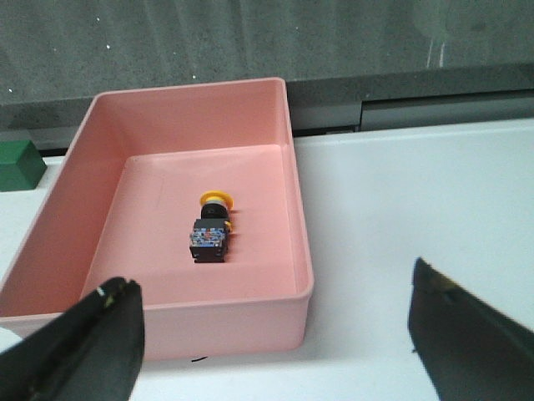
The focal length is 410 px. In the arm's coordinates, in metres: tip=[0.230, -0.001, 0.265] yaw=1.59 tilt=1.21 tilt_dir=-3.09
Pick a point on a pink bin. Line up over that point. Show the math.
Pink bin: at (299, 243)
Going straight down, the gripper lands: below the picture
Offset right in the picture: about 0.009 m
Offset up in the picture: about 0.170 m
Picture right, in the arm's axes = (cos(yaw), sin(yaw)) = (cos(1.59), sin(1.59)) = (-0.019, 1.000)
Picture up, in the arm's axes = (-sin(yaw), cos(yaw)) = (-1.000, -0.019)
Move = offset right * picture right + offset up * picture up = 0.009 * (-0.019, 1.000) + 0.170 * (-1.000, -0.019) = (-0.170, 0.006) m
Goal = tip + move = (0.230, -0.001) + (-0.170, 0.006) = (0.060, 0.005) m
Length of the move = sqrt((-0.170)^2 + 0.006^2) = 0.170 m
Already lined up (within 0.02 m)? 0.170 >= 0.02, so no
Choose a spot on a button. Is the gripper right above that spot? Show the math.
Button: at (213, 225)
Going straight down, the gripper lands: below the picture
Offset right in the picture: about -0.082 m
Offset up in the picture: about 0.240 m
Picture right, in the arm's axes = (cos(yaw), sin(yaw)) = (cos(1.59), sin(1.59)) = (-0.019, 1.000)
Picture up, in the arm's axes = (-sin(yaw), cos(yaw)) = (-1.000, -0.019)
Move = offset right * picture right + offset up * picture up = -0.082 * (-0.019, 1.000) + 0.240 * (-1.000, -0.019) = (-0.238, -0.087) m
Goal = tip + move = (0.230, -0.001) + (-0.238, -0.087) = (-0.008, -0.088) m
Length of the move = sqrt((-0.238)^2 + (-0.087)^2) = 0.253 m
Lined up (within 0.02 m)? 0.253 >= 0.02, so no
